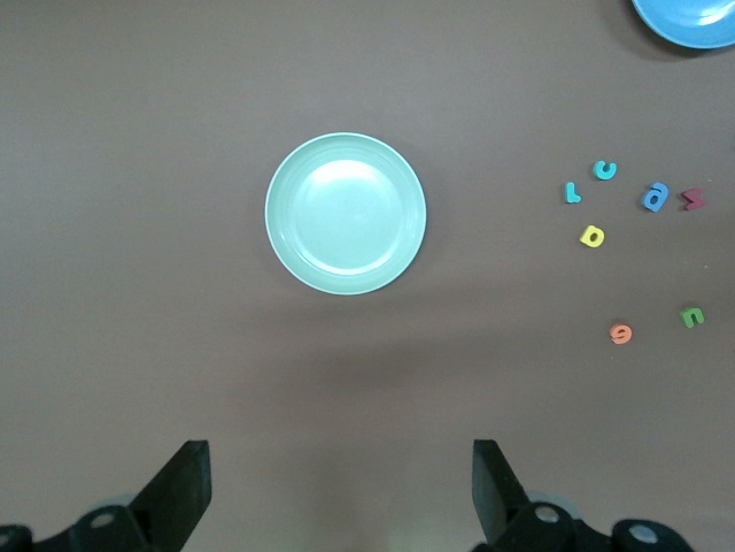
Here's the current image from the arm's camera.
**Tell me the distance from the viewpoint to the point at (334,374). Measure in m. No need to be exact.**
The distance between the lens and the point at (334,374) is 0.61 meters.

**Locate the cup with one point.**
I can't spot any cup.

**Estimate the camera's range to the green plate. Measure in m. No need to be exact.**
The z-distance from the camera to the green plate is 0.56 meters.

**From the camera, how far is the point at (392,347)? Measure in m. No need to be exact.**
Measured from the camera, the point at (392,347) is 0.60 meters away.

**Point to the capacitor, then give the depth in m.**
I can't find the capacitor in this picture.

